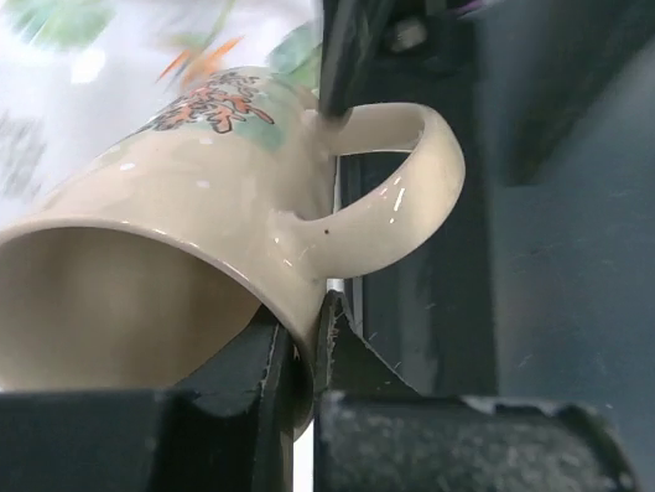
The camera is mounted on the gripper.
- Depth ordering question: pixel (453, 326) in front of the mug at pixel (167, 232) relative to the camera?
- No
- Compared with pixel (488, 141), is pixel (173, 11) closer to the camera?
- Yes
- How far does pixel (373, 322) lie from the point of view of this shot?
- 16.9 in
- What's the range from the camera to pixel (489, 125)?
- 19.2 in
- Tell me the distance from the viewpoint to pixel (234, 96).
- 5.8 in
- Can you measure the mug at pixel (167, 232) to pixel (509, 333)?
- 17.3 in
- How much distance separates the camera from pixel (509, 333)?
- 18.6 in
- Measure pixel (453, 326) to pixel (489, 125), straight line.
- 8.0 in
